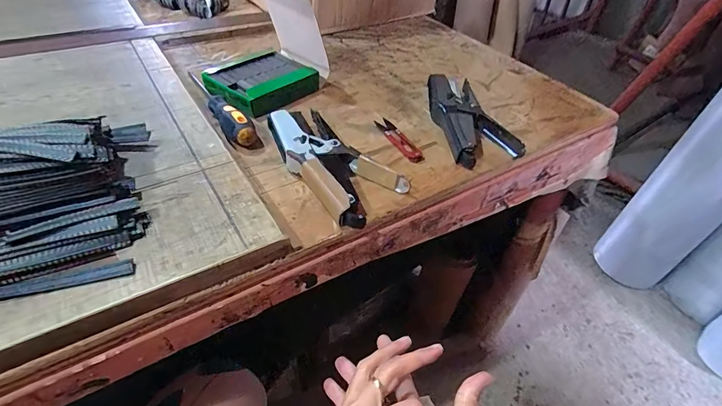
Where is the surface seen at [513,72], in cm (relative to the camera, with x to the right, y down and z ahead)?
(26.7, -22.9, 68.6)

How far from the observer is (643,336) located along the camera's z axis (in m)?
1.232

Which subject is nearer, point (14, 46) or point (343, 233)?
point (343, 233)

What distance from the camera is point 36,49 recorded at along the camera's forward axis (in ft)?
2.008

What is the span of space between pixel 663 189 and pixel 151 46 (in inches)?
55.88

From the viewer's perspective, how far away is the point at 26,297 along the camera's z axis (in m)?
0.288

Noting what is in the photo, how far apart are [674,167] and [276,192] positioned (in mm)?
1284

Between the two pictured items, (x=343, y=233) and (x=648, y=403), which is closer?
(x=343, y=233)

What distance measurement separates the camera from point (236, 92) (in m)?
0.528

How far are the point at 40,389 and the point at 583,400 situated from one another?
48.22 inches

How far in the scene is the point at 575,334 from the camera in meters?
1.229

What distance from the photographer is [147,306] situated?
30.4cm

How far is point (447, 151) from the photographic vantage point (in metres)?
0.493

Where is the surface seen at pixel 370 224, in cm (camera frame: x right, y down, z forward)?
(1.0, 2.2, 40.4)

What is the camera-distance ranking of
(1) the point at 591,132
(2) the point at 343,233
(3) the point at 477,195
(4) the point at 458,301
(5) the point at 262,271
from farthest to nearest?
(4) the point at 458,301 → (1) the point at 591,132 → (3) the point at 477,195 → (2) the point at 343,233 → (5) the point at 262,271

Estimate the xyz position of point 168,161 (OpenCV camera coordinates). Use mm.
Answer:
(-205, -44, 418)

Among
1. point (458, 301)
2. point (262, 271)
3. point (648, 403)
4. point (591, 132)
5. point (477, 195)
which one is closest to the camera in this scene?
point (262, 271)

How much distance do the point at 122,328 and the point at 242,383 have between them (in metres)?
0.202

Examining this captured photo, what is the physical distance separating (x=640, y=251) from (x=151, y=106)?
4.859 feet

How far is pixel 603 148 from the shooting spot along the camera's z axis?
2.035ft

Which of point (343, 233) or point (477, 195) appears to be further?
point (477, 195)

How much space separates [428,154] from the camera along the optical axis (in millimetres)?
493

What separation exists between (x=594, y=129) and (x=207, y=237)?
557 millimetres
